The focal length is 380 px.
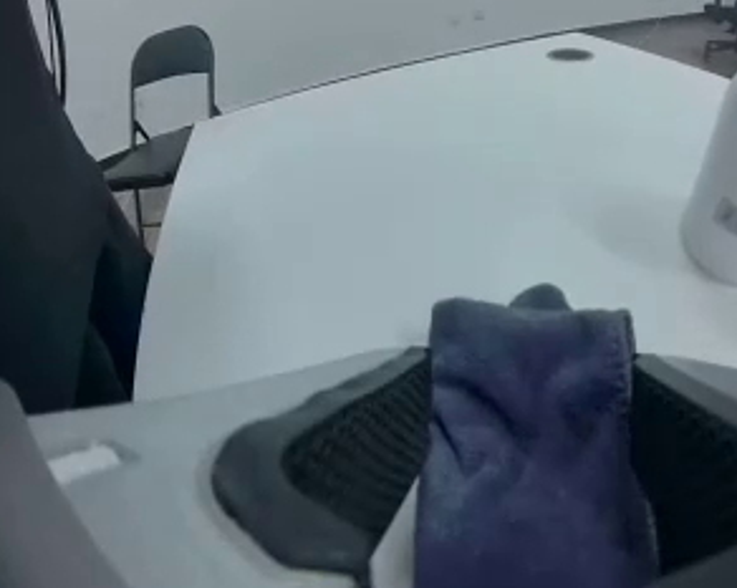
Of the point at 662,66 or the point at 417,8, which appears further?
the point at 417,8

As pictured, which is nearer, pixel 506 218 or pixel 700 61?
pixel 506 218

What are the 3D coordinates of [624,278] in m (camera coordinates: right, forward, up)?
(0.126, 0.165, 0.001)

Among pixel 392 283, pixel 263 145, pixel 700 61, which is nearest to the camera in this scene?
pixel 392 283

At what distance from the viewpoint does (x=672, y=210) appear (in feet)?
0.579

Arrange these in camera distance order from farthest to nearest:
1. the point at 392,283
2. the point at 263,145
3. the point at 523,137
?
the point at 263,145 > the point at 523,137 > the point at 392,283

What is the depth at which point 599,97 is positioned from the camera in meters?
0.286

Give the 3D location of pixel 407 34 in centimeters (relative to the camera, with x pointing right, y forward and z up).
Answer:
(15.0, 225.2, 175.6)

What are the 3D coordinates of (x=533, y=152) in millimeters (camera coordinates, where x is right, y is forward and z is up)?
(120, 252, 104)

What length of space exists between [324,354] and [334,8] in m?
2.614

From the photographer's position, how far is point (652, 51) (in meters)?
1.926

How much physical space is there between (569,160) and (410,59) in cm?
264.6

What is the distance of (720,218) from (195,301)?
0.287m

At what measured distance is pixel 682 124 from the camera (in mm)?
222

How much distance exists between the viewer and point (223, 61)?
7.279 feet

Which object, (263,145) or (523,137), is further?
(263,145)

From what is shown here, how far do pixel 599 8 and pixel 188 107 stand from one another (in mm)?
3350

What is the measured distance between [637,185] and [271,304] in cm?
23.8

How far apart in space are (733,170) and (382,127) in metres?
0.290

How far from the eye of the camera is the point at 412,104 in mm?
357

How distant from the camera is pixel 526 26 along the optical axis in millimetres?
2286

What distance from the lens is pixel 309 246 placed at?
0.247 metres

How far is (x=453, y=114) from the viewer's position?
1.062ft
